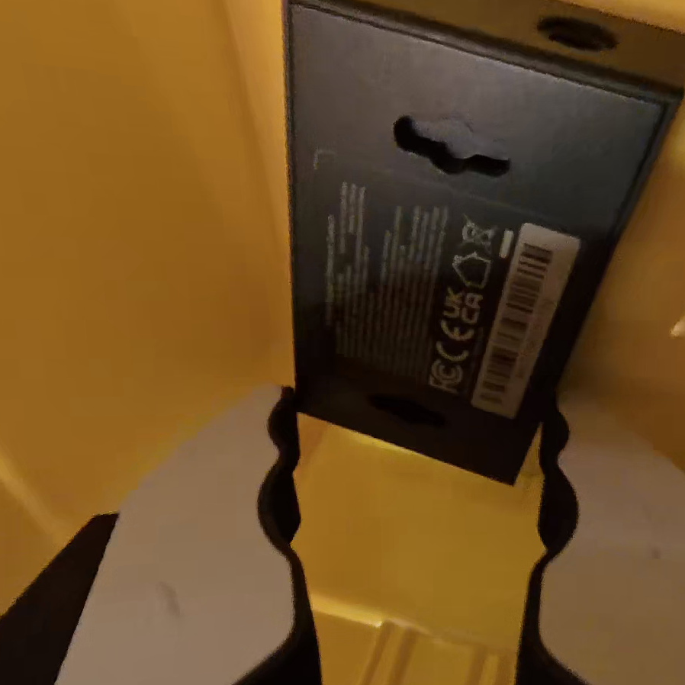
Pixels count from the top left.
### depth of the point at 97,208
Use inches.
4.7

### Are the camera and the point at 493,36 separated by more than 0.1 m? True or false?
False.

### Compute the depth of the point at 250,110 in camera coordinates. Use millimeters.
130

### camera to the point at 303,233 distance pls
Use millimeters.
112

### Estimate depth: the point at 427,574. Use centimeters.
15.4

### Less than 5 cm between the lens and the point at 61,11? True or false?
False.

